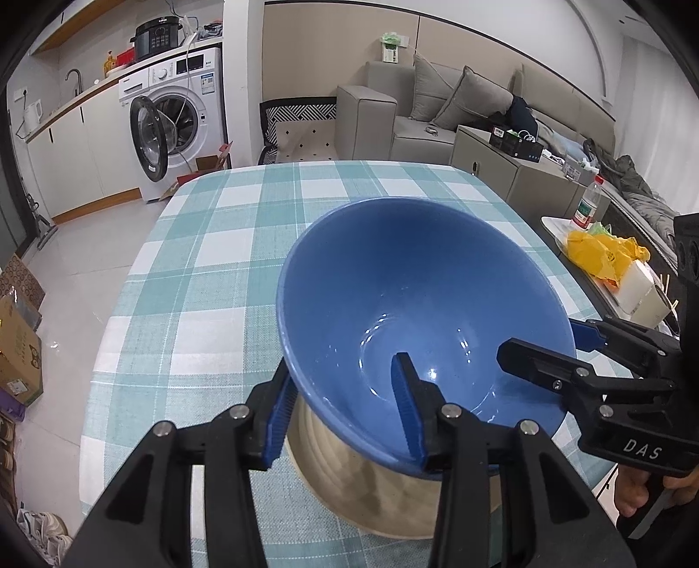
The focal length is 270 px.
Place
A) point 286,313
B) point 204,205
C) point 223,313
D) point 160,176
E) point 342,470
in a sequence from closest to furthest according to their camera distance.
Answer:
point 286,313 → point 342,470 → point 223,313 → point 204,205 → point 160,176

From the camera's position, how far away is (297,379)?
0.090 m

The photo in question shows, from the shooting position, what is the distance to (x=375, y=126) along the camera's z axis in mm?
1049

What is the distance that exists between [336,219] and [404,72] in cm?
184.2

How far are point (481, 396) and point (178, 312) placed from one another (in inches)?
11.58

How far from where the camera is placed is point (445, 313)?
193mm

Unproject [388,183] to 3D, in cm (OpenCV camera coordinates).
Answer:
(7.9, -20.8, 48.8)

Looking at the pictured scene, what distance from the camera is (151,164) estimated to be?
3.319ft

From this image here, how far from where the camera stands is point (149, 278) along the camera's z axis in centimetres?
27.9

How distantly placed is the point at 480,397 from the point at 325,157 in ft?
6.099

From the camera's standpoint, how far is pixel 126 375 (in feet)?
0.626

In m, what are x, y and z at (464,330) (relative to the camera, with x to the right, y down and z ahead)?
(0.087, 0.030, 0.186)

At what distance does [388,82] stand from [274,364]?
1.853m

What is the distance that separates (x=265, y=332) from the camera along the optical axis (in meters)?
0.247

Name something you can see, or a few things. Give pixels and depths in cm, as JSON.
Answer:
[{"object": "checked tablecloth", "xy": [210, 244], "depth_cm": 33.2}, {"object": "beige bowl", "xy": [371, 476], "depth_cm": 15.0}, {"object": "blue bowl", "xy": [419, 301], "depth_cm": 19.6}]

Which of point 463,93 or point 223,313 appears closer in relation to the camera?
point 223,313

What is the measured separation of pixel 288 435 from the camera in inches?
5.69

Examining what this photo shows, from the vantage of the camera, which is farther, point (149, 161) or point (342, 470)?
point (149, 161)
